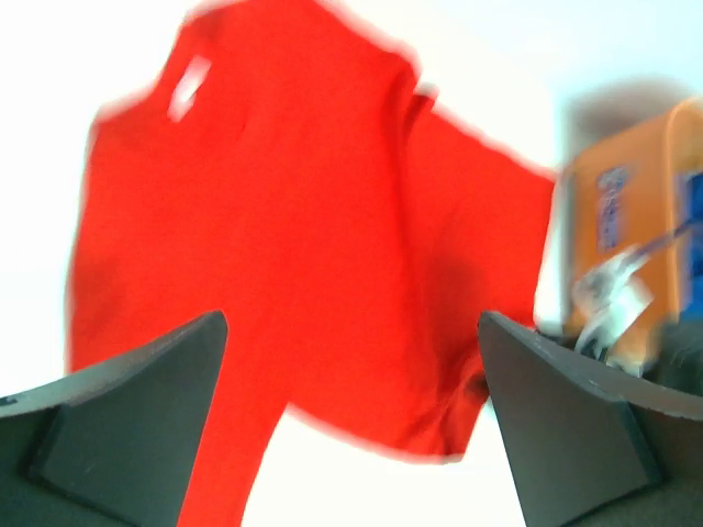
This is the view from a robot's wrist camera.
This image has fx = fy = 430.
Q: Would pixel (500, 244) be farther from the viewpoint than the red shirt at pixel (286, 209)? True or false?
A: True
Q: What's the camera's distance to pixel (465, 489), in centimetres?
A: 50.8 cm
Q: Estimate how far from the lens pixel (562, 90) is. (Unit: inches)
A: 25.6 in
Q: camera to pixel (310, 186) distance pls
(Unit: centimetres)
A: 43.9 cm
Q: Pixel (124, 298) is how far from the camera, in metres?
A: 0.354 m
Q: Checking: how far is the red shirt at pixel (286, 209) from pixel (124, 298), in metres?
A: 0.164 m
